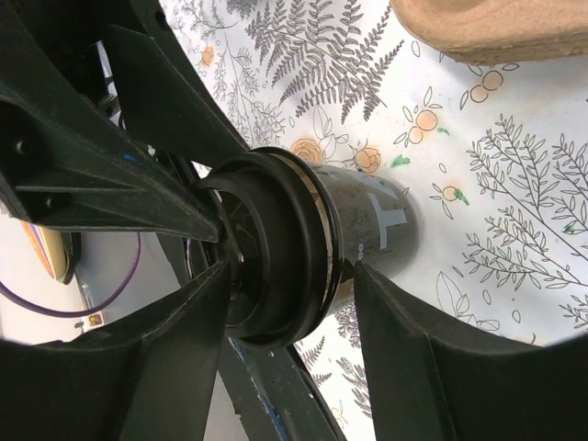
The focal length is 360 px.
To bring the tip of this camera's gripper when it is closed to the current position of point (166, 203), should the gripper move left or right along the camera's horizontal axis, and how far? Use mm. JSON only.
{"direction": "left", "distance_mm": 51}

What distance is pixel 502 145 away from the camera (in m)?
0.18

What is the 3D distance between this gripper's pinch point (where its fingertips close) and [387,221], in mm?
63

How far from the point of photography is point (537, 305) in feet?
0.56

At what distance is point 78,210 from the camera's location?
0.16 m

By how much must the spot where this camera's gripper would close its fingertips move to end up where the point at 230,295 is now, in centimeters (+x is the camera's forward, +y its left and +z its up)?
(0.1, 2.5, -1.0)

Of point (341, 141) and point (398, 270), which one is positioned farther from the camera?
point (341, 141)

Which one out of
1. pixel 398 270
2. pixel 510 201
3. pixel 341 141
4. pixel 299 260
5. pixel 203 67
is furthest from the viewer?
pixel 203 67

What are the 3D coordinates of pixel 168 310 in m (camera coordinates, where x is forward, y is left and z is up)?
(0.092, 0.032, -0.022)

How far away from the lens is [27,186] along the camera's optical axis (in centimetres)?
13.8

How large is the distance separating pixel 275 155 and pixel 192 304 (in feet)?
0.26

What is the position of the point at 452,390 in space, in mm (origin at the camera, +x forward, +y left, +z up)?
(57, -25, -26)

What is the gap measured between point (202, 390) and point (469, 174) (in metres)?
0.16

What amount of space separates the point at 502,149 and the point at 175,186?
155 mm

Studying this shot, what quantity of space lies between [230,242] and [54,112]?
0.250 feet

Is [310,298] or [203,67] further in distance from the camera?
[203,67]

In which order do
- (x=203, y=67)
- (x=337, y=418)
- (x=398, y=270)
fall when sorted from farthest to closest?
1. (x=203, y=67)
2. (x=337, y=418)
3. (x=398, y=270)

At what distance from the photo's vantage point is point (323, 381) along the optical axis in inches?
10.97

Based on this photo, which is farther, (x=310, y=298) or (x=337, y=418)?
(x=337, y=418)

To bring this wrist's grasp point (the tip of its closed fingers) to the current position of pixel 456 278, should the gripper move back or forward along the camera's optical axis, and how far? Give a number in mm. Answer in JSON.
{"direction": "forward", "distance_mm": 48}

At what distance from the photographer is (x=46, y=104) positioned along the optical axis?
0.11 meters

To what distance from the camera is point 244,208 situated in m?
0.14

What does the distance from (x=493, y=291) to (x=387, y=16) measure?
0.17 metres

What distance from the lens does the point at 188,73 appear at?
16.4 cm

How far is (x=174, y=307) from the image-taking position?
9.5cm

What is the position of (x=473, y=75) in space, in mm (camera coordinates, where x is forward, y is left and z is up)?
(182, -91, 76)

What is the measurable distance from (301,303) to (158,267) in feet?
1.30
